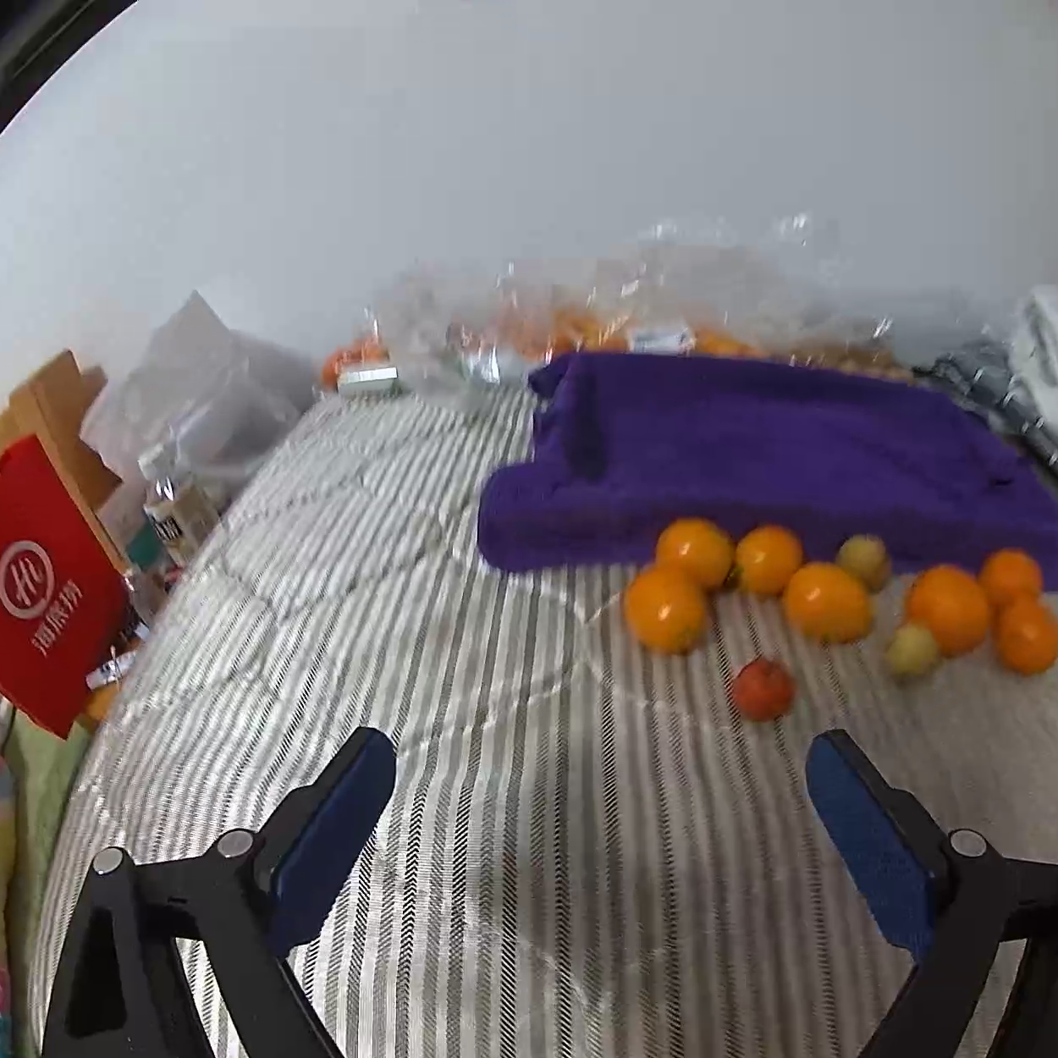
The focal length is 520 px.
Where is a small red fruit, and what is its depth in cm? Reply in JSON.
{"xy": [762, 689], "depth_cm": 17.9}
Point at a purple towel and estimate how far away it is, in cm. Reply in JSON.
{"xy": [640, 441], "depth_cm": 33.0}
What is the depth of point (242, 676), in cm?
19.5
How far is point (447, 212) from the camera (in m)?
0.404
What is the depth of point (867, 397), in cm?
37.6
